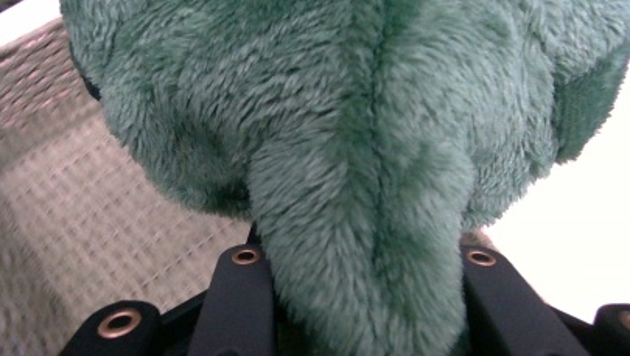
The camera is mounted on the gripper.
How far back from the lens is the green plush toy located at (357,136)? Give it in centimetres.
About 6.6 cm from the camera.
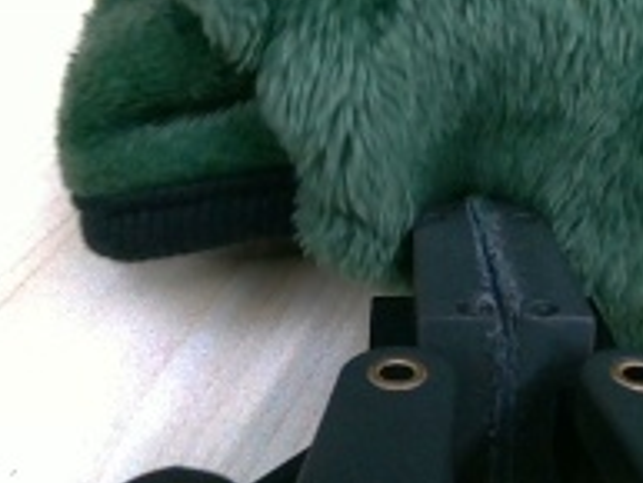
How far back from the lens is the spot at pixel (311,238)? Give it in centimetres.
About 8.9 cm from the camera.
